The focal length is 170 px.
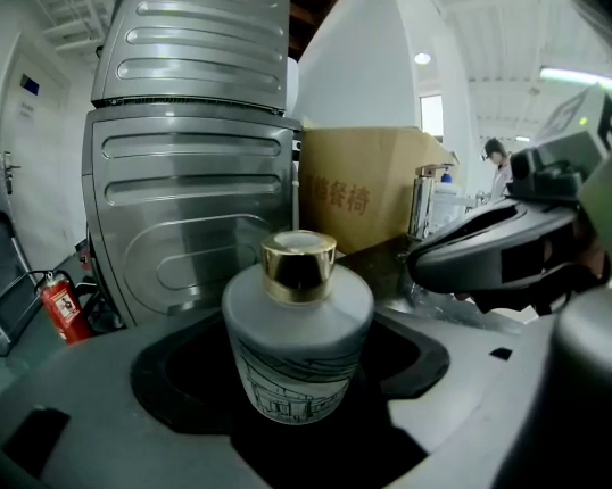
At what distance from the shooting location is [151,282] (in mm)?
305

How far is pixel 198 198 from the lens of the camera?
0.32 meters

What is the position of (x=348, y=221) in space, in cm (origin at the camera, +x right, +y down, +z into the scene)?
(14.3, -7.7, 56.5)

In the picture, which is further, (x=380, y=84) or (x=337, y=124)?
(x=337, y=124)

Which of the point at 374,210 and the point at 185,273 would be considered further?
the point at 374,210

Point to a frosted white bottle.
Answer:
[296,329]

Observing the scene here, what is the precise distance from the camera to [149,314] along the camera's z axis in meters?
0.32

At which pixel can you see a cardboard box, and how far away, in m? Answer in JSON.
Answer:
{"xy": [362, 200], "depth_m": 0.509}

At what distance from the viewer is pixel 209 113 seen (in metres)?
0.27

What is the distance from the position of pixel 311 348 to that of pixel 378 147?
52.0cm

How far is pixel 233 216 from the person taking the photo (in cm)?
38.4

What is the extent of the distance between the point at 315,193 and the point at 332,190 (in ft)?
0.33

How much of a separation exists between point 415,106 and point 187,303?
1.34 metres

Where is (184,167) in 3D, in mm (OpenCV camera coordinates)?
(-248, -154, 280)

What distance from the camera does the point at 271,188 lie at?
42.3cm

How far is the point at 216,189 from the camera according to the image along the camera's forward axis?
338 millimetres

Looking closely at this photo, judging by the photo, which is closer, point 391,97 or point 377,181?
point 377,181

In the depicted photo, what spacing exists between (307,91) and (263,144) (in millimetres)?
1406

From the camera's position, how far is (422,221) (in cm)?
36.5
